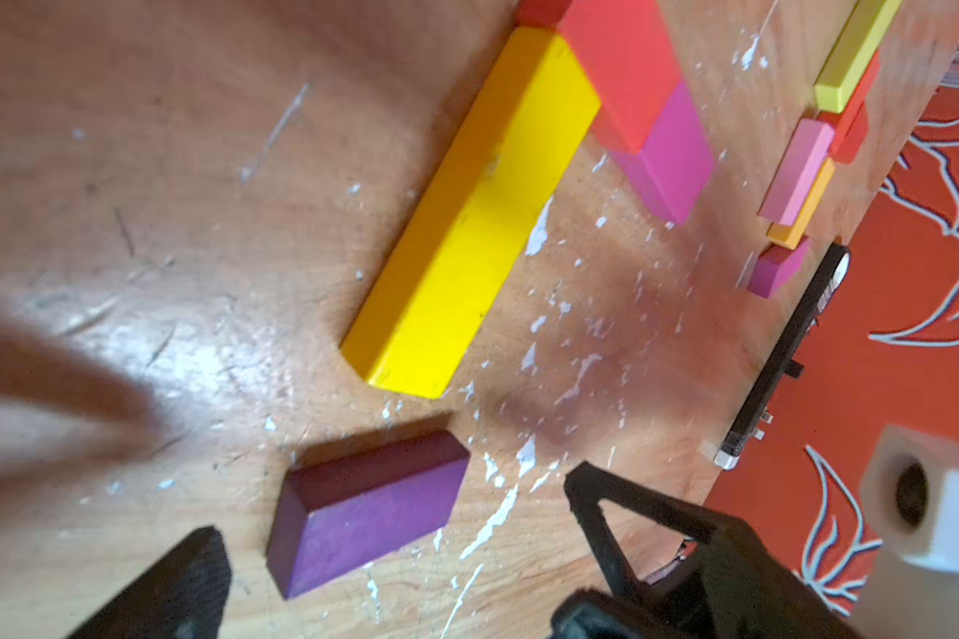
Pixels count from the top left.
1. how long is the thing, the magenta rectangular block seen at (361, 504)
I'd say 6.3 centimetres.
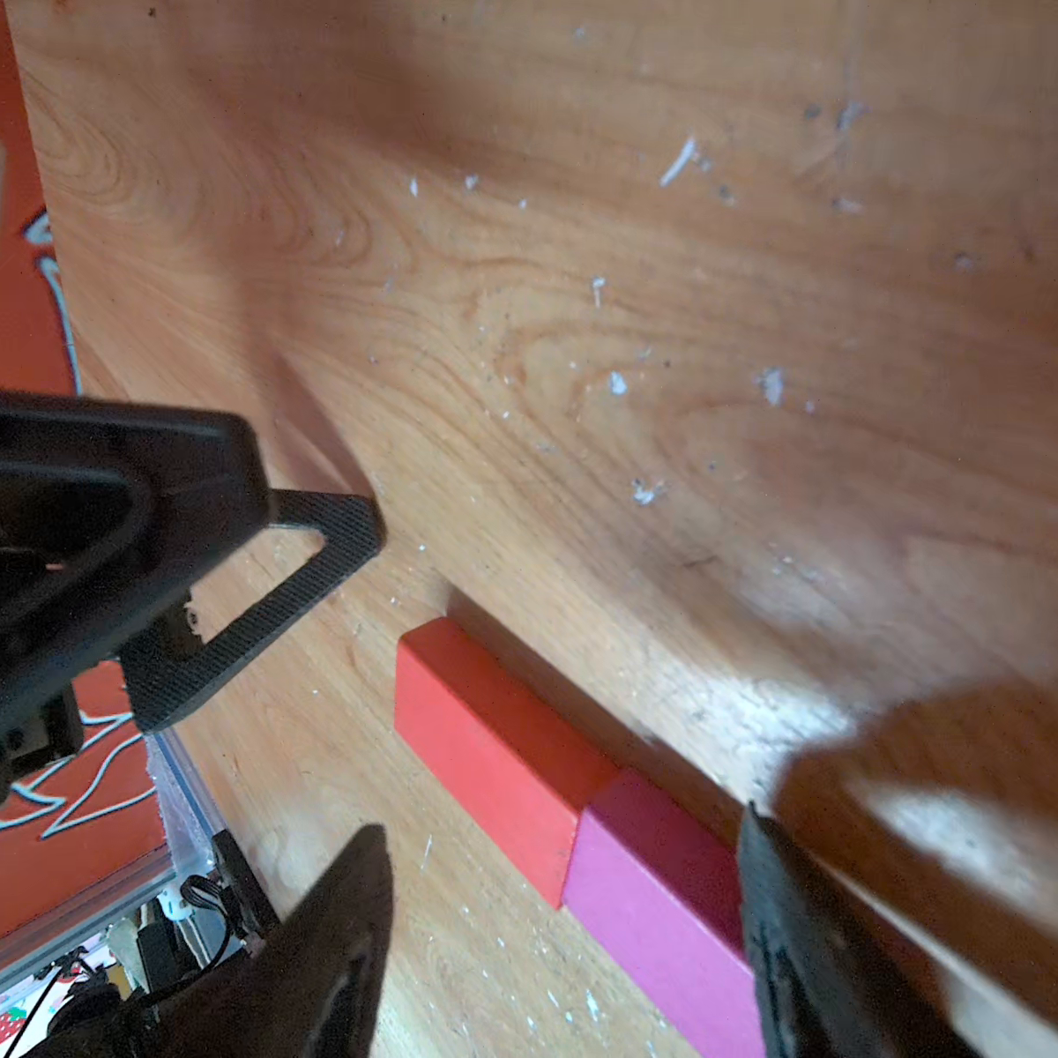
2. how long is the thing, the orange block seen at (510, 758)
I'd say 6.1 centimetres.
